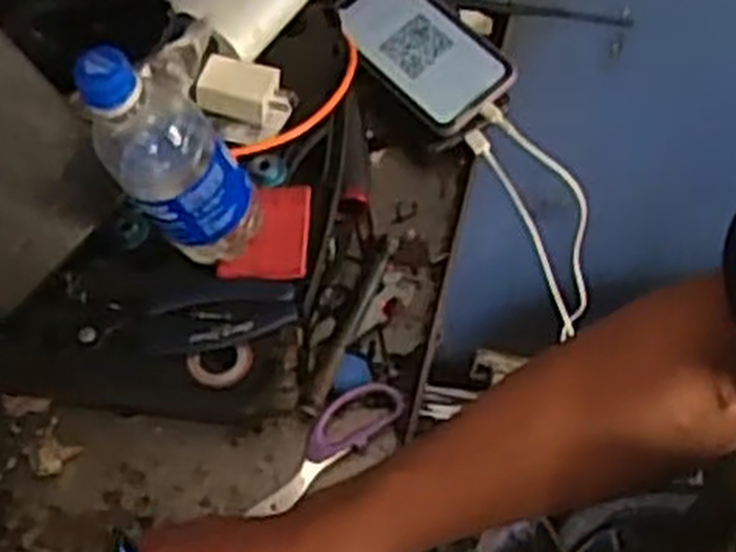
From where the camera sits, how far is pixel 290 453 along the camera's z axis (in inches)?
26.16

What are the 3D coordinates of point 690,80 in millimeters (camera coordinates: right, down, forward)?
(260, -158, 878)

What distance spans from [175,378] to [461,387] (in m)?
0.730

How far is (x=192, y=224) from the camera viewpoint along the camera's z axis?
624 mm

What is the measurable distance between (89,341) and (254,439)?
12.2 centimetres

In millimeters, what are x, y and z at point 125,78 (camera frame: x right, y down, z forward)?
(-128, -103, 551)

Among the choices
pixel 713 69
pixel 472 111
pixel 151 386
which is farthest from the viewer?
pixel 713 69

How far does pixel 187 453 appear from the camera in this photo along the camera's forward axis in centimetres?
66.3

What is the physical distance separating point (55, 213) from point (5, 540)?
0.666 ft

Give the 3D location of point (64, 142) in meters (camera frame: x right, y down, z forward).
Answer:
(-0.188, -0.082, 0.645)

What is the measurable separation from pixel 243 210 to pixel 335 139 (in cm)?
13.5

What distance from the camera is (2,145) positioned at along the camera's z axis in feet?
2.049

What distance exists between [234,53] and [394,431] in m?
0.290

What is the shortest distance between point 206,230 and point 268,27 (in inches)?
7.99

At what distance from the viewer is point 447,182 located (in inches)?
31.03

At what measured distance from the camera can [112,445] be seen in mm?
665

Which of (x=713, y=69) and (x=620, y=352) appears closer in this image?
(x=620, y=352)

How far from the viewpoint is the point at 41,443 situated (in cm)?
65.7

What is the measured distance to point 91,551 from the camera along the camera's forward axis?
625 millimetres

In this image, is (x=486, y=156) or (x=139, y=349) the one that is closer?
(x=139, y=349)

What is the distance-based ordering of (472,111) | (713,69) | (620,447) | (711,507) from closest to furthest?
(711,507), (620,447), (472,111), (713,69)

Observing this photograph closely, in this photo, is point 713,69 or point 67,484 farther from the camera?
point 713,69

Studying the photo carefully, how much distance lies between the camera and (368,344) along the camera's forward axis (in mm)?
709
